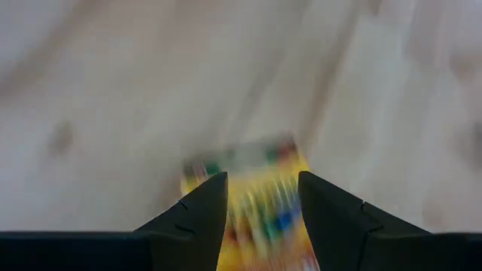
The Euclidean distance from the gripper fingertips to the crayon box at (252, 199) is 0.022 metres.
